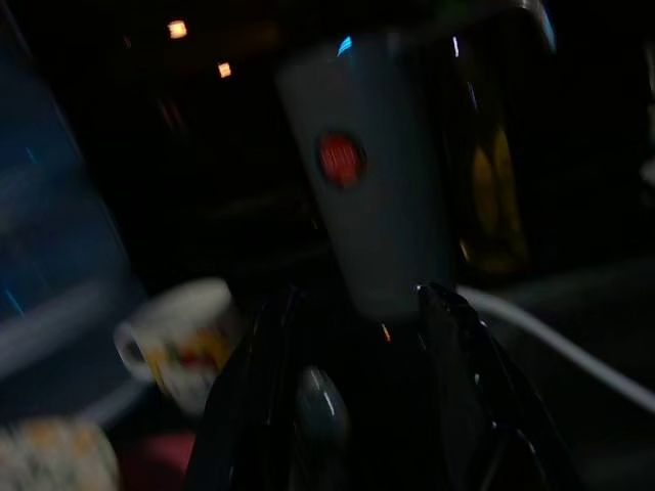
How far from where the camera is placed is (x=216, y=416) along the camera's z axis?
0.225 feet

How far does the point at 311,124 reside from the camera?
0.343m

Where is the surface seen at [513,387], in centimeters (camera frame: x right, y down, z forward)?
(3.2, 2.5, 7.2)

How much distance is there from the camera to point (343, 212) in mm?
367

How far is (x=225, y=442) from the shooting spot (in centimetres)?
6.4

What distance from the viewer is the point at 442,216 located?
1.283 ft

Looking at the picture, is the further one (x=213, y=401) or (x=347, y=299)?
(x=347, y=299)

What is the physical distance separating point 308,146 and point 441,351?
0.287 m

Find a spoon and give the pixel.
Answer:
(318,405)

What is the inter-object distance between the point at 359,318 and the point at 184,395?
0.176 metres

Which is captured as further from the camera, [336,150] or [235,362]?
[336,150]

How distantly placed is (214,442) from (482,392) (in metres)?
0.044

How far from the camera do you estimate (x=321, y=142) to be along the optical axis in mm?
347

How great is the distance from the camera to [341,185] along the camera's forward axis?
358 mm

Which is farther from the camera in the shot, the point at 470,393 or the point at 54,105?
the point at 54,105

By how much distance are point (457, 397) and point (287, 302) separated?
4.0 centimetres

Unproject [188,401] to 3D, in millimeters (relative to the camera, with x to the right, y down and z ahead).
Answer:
(-128, 143, 376)

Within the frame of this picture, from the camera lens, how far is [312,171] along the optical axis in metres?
0.365
